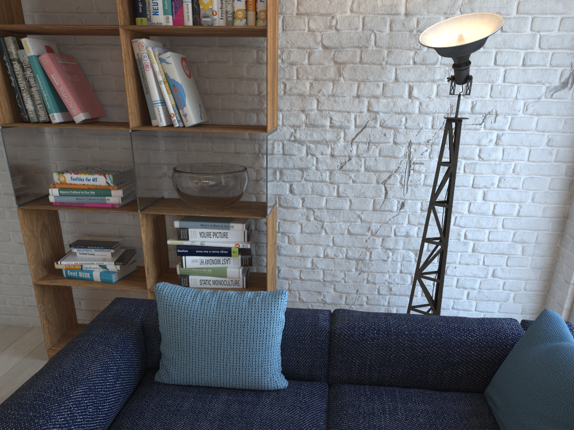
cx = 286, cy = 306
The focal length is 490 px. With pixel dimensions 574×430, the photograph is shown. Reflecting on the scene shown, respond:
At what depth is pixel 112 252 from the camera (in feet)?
9.12

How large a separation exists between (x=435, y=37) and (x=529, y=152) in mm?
852

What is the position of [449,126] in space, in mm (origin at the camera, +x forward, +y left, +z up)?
(2215, -738, 816)

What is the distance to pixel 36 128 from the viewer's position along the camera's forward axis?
266 centimetres

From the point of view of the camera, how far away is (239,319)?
1846mm

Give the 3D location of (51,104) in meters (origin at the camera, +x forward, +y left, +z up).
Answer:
(2.39, 1.15, 0.98)

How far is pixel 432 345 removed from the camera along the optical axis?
1945 millimetres

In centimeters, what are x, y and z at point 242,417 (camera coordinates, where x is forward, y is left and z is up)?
(178, 16, -41)

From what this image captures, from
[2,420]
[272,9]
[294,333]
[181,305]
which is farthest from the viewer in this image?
[272,9]

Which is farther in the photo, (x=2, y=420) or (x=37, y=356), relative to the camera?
(x=37, y=356)

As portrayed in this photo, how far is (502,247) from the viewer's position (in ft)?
9.10

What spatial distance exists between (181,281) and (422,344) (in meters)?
1.35

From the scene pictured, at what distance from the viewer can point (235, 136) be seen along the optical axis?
268 centimetres

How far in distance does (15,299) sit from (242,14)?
2315mm

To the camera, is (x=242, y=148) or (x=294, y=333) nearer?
(x=294, y=333)

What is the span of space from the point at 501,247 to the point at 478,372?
111 centimetres

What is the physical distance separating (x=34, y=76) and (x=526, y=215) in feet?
8.64

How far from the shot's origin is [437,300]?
104 inches

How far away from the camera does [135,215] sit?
115 inches

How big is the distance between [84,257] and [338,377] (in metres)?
1.65

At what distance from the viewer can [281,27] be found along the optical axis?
2444 millimetres

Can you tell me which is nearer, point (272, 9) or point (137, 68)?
point (272, 9)

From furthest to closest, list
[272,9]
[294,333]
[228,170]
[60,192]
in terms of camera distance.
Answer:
[228,170] → [60,192] → [272,9] → [294,333]
